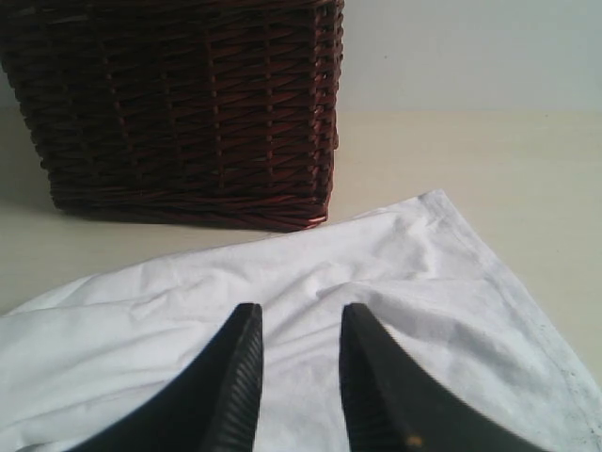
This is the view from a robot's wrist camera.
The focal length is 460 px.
> What's the range from the camera to the shirt located at (376, 273)?
That's 15.2 inches.
> Does the spot at pixel (355, 177) or the spot at pixel (282, 133) sit farther from the camera?
My answer is the spot at pixel (355, 177).
> What's the z-distance of the spot at pixel (327, 200) from the camera?
It's 17.6 inches away.
> Tell me which of the spot at pixel (583, 219) and the spot at pixel (315, 347) sits nearer to the lens.
Looks like the spot at pixel (315, 347).
